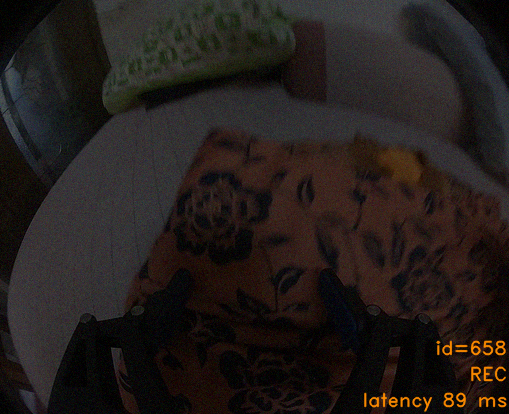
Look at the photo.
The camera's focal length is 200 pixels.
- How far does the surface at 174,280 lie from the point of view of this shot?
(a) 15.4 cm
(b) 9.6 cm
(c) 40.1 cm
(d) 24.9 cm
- b
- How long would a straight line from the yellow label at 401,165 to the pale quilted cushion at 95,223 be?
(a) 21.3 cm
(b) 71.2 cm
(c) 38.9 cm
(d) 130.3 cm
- c
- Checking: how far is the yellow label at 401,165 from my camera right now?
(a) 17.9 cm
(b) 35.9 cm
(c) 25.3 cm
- a
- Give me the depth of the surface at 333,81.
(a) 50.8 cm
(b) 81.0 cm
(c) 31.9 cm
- c
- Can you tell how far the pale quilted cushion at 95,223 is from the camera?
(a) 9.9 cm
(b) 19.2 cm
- b
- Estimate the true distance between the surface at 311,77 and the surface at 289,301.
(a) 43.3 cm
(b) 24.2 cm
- a
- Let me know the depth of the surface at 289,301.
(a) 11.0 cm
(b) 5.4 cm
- a
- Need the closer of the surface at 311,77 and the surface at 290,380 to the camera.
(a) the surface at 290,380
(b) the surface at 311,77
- a
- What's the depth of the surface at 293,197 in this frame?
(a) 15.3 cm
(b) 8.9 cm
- a
